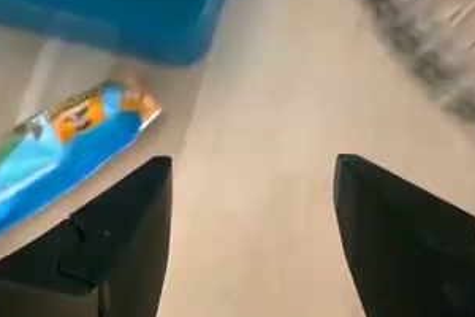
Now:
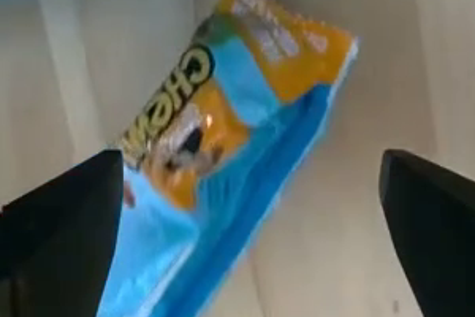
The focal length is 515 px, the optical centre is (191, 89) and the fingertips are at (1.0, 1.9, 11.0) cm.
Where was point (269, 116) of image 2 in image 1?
[115, 113]
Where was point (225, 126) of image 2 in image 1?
[98, 113]
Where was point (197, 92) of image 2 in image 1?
[92, 97]
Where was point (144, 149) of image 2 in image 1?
[59, 112]
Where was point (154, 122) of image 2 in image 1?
[69, 103]
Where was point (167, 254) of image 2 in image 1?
[40, 160]
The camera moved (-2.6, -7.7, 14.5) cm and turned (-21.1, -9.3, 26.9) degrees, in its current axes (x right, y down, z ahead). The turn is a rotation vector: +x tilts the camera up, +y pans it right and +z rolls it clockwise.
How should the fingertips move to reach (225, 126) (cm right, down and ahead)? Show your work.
Same point in image 1: (98, 113)
Lens distortion: small
Without the rotation = (98, 113) rotated by (21.1, 9.3, -26.9) degrees = (155, -53)
Parallax in y = -53 − 126 = -179 px
Pixels from centre = -53 − 89 = -142 px
Depth = (focal length × move down − pixels from centre × move ahead) ÷ parallax = (515 × (-7.7) − (-142) × 14.5) ÷ (-179) = (-3965.5 − (-2059)) ÷ (-179) = -1906.5 ÷ (-179) = 10.7 cm
Right of the camera = (x − centre x) × depth ÷ focal length = (225 − 191) × 10.7 ÷ 515 = 0.7 cm
Down from the camera = (y − centre y) × depth ÷ focal length = (126 − 89) × 10.7 ÷ 515 = 0.8 cm
From the fingertips = (right, down, depth) − fingertips = (0.7, 0.8, 10.7) − (1.0, 1.9, 11.0) = (-0.3, -1.1, -0.3) cm
Is that point where the fingertips would close? maybe
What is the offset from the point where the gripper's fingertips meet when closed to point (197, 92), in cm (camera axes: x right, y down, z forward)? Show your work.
Same point in image 1: (92, 97)
Lens distortion: small
Without the rotation = (92, 97) rotated by (21.1, 9.3, -26.9) degrees = (141, -65)
Parallax in y = -65 − 92 = -157 px
Pixels from centre = -65 − 89 = -154 px
Depth = (focal length × move down − pixels from centre × move ahead) ÷ parallax = (515 × (-7.7) − (-154) × 14.5) ÷ (-157) = (-3965.5 − (-2233)) ÷ (-157) = -1732.5 ÷ (-157) = 11.0 cm
Right of the camera = (x − centre x) × depth ÷ focal length = (197 − 191) × 11.0 ÷ 515 = 0.1 cm
Down from the camera = (y − centre y) × depth ÷ focal length = (92 − 89) × 11.0 ÷ 515 = 0.1 cm
From the fingertips = (right, down, depth) − fingertips = (0.1, 0.1, 11.0) − (1.0, 1.9, 11.0) = (-0.9, -1.8, 0.0) cm
Is that point where the fingertips would close? maybe
